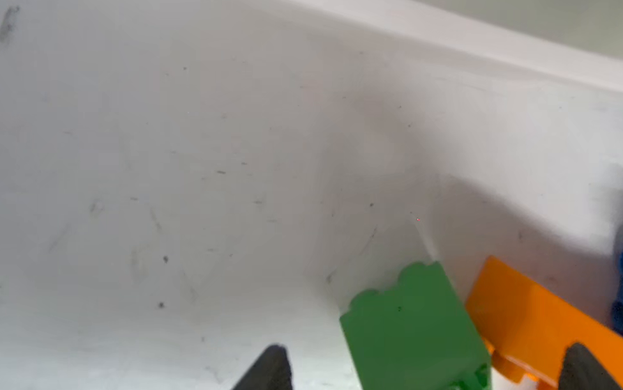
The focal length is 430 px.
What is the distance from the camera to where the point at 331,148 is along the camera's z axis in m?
0.134

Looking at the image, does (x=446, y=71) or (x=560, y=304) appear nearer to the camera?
(x=560, y=304)

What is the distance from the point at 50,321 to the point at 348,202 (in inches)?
3.21

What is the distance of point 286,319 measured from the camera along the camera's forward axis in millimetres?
140

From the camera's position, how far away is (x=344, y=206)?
0.136 meters

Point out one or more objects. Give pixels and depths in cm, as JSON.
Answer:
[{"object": "small green brick", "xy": [413, 358], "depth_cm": 11.5}]

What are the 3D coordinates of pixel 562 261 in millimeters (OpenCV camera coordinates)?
(85, 22, 135)

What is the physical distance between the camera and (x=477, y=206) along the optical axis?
13.5cm

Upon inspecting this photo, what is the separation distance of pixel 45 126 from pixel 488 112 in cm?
12.7

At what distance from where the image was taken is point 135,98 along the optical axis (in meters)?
0.135

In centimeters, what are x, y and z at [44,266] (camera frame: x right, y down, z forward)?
(-6.7, 1.5, 13.9)

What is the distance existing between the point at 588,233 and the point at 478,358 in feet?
0.208

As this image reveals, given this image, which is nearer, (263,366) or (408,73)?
(263,366)

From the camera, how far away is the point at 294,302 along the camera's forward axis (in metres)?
0.139

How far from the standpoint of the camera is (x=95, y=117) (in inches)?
5.33

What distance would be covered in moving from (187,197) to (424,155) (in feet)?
0.230

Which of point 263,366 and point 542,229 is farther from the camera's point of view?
point 542,229

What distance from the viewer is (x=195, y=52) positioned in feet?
0.436
